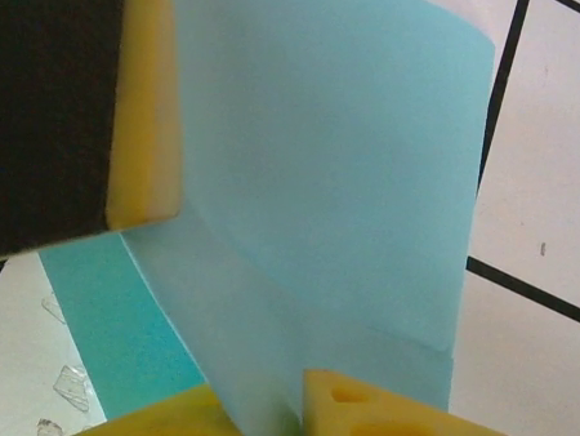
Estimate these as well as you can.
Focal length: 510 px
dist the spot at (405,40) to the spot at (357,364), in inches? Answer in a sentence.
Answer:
The Euclidean distance from the spot at (405,40) to the spot at (357,364) measures 3.6 in.
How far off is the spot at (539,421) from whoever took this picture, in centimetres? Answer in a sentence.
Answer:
The spot at (539,421) is at a depth of 13.0 cm.
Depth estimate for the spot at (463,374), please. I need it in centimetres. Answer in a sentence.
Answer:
The camera is separated from the spot at (463,374) by 12.8 cm.
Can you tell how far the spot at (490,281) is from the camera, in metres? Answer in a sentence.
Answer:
Measured from the camera, the spot at (490,281) is 0.137 m away.
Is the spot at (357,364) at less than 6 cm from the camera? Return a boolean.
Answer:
false
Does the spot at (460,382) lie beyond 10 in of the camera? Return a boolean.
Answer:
false
